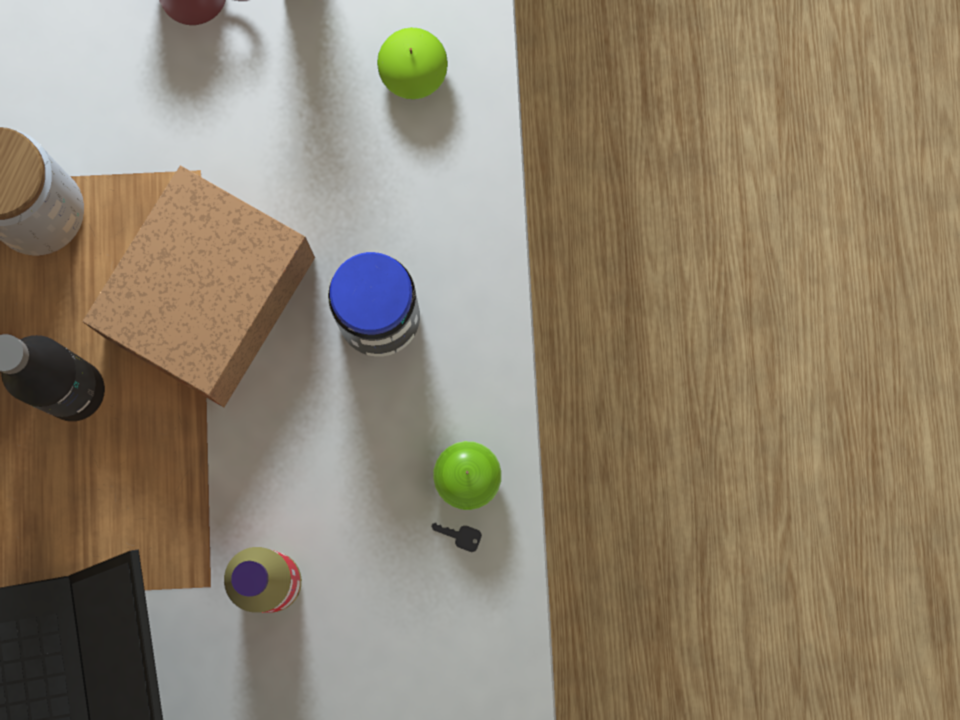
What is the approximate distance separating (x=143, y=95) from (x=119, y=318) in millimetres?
255

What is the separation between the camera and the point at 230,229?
151.3 cm

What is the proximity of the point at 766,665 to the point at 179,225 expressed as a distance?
129.3cm

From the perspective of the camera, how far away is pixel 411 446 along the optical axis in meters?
1.57

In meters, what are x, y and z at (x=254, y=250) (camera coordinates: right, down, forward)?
(-0.205, -0.099, 1.510)

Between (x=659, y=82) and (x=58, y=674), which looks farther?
(x=659, y=82)

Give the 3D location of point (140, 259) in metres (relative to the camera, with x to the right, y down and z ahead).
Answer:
(-0.308, -0.091, 1.509)

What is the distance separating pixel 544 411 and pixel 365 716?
1.01 meters

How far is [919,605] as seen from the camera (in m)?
2.46

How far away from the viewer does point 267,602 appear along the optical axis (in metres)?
1.44

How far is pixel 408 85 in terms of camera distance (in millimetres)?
1576

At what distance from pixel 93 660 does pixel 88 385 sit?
9.75 inches

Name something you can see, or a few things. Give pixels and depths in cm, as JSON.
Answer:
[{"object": "jar", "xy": [374, 303], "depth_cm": 146.6}, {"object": "bottle", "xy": [262, 580], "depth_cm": 140.5}]

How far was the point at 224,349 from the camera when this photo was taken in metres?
1.50

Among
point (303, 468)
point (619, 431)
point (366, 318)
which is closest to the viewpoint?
point (366, 318)

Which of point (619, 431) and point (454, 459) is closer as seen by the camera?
point (454, 459)

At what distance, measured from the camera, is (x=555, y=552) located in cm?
246.8

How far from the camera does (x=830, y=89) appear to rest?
257.5 cm
